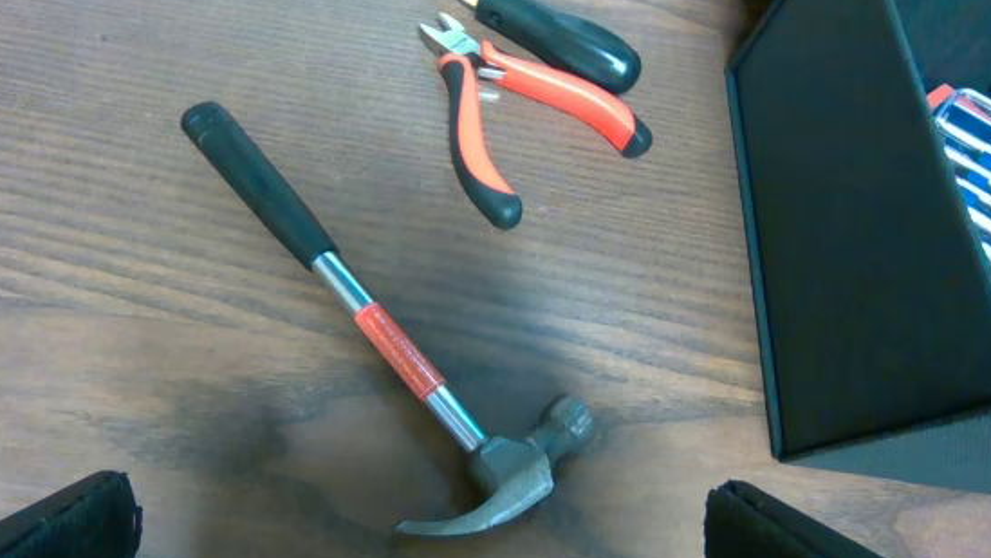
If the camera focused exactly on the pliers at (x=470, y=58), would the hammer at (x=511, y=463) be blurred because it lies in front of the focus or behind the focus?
In front of the focus
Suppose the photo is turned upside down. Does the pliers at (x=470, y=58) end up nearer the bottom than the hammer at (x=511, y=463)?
Yes
